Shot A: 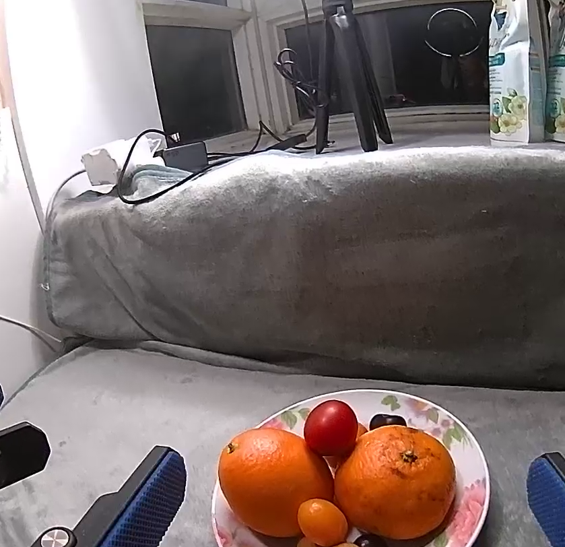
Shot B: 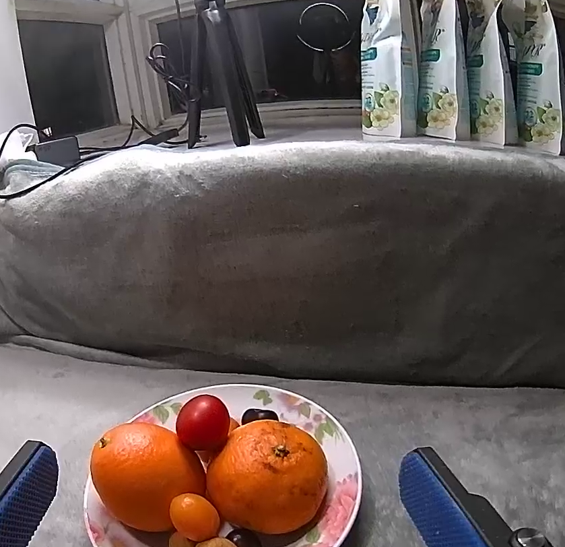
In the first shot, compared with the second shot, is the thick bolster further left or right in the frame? Right
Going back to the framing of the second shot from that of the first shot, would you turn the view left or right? Right
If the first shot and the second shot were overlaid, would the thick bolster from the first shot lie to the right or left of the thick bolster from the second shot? Right
